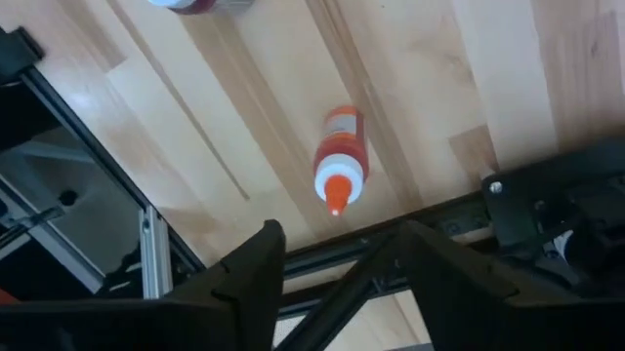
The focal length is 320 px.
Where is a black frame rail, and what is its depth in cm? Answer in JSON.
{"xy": [547, 195], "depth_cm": 24.1}
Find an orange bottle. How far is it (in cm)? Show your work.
Position in the image: (338, 159)
Endpoints: (314, 160), (367, 160)
Span in pixels = 367 - 314 = 53 px
Actual span: about 3.2 cm
Depth = focal length * actual span / span in pixels = 320 * 3.2 / 53 = 19.3 cm
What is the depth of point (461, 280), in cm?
7.0
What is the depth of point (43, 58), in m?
0.266
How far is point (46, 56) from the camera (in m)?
0.265
